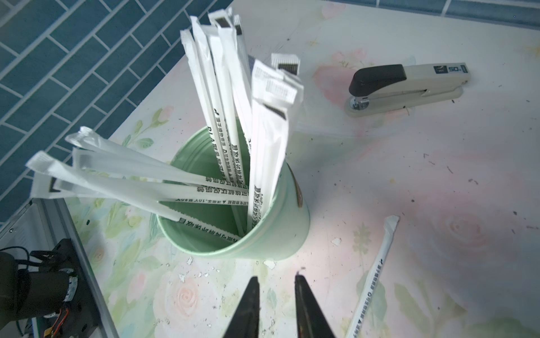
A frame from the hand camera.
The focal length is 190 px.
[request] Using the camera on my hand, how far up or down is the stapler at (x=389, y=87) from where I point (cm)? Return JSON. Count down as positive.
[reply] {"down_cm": -7.2}
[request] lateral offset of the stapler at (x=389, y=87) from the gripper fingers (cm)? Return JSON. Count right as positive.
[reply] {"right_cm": 15.8}
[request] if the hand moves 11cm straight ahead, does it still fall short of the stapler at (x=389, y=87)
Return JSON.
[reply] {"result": true}
